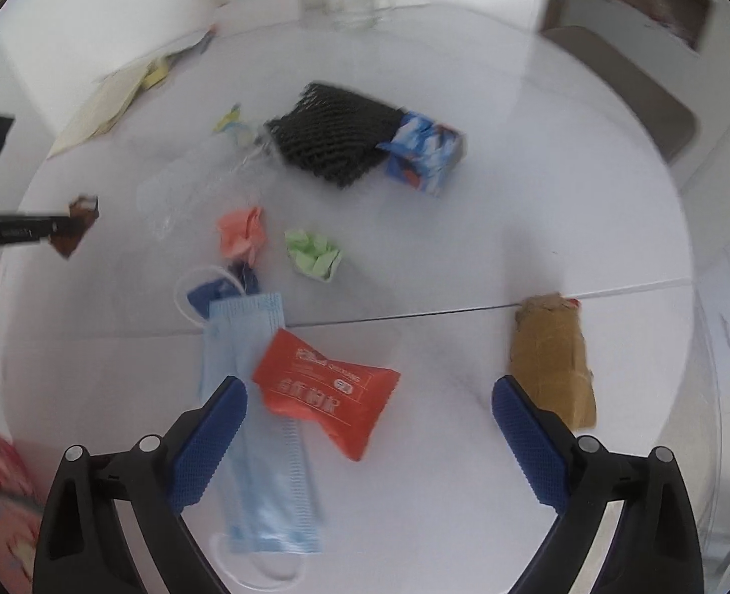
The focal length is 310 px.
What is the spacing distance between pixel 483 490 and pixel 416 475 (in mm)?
46

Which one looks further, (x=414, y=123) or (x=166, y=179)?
(x=166, y=179)

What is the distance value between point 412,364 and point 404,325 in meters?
0.026

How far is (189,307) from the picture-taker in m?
0.212

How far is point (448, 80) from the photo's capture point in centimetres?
31.9

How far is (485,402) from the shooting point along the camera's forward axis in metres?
0.179

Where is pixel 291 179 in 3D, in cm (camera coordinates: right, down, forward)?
(-6.5, -10.3, 25.4)

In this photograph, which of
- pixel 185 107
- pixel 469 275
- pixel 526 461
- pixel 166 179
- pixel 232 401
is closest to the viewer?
pixel 526 461

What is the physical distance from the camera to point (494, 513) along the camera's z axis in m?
0.150

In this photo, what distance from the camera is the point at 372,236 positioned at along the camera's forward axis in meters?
0.228

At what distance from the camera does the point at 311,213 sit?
23.8 centimetres

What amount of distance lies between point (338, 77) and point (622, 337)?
16.60 inches

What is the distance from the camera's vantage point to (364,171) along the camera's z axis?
0.828 ft

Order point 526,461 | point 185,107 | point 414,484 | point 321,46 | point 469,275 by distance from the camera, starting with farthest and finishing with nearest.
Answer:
point 321,46 > point 185,107 > point 469,275 > point 414,484 > point 526,461

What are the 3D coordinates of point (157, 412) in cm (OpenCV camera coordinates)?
(-15.4, 8.6, 18.1)

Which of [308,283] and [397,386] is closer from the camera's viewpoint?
[397,386]

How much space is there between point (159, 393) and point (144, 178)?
0.251 m

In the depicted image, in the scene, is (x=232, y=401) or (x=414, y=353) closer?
(x=232, y=401)

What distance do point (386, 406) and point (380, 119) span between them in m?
0.227

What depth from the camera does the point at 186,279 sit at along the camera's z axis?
22.1 centimetres

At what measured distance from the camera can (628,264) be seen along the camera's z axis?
21.2 cm

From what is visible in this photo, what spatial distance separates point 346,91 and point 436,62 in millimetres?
192

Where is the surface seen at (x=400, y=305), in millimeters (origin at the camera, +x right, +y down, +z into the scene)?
(24, 6, 206)
